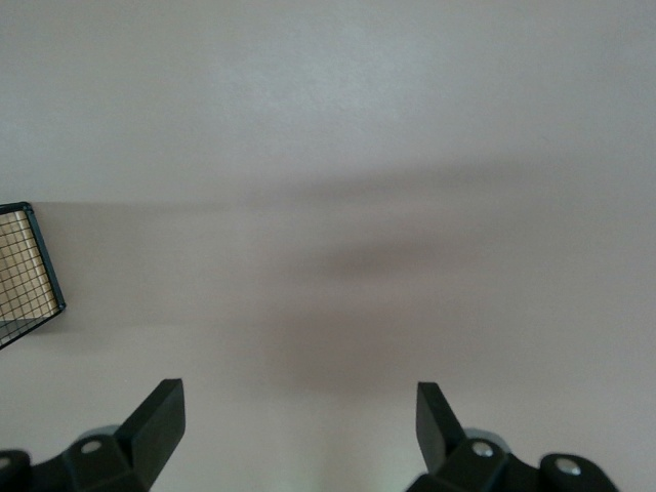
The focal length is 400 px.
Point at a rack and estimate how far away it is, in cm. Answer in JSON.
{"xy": [26, 273], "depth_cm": 51.3}
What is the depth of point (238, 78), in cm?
45.7
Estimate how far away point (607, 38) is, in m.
0.420
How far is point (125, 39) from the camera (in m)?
0.454
